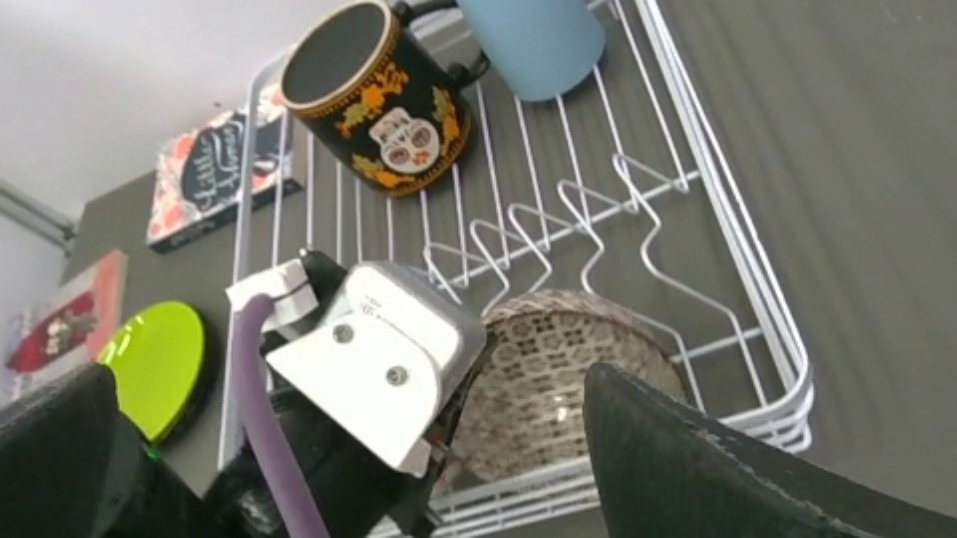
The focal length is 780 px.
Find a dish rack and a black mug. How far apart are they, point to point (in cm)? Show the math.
Dish rack: at (601, 192), depth ≈ 51.0 cm
Black mug: at (361, 82), depth ≈ 52.1 cm
Gap across the image ≈ 17.3 cm
Depth gap = 52.1 - 51.0 = 1.1 cm
Straight-line distance = √(gap across the image² + depth gap²) = √(17.3² + 1.1²) = 17.3 cm
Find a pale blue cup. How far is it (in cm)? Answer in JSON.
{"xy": [531, 18], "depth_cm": 50.8}
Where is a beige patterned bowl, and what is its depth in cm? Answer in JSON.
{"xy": [503, 405], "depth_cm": 38.7}
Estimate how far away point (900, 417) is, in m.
0.351
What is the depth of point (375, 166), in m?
0.576
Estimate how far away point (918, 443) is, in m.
0.343
